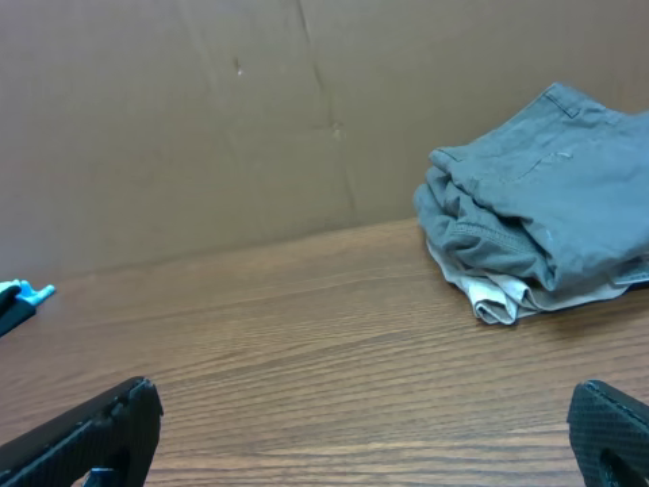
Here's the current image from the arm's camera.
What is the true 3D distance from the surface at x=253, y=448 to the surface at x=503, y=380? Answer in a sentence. The actual distance between the surface at x=253, y=448 and the surface at x=503, y=380 is close to 0.194m.
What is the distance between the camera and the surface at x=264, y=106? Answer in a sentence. The surface at x=264, y=106 lies at roughly 0.600m from the camera.
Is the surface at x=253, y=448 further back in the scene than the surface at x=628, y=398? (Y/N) Y
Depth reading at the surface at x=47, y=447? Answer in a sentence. Along the camera's viewing axis, the surface at x=47, y=447 is 0.067m out.
